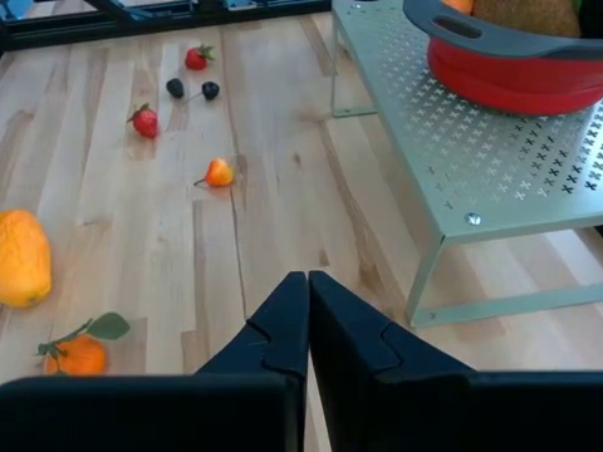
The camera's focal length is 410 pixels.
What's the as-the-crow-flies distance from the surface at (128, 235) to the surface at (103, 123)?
approx. 8 in
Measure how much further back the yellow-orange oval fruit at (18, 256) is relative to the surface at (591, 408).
approx. 12 in
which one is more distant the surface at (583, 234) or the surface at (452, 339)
the surface at (583, 234)
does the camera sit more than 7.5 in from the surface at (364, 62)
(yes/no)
yes
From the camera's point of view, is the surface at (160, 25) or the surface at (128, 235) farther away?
the surface at (160, 25)
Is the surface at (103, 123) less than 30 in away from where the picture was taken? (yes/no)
yes
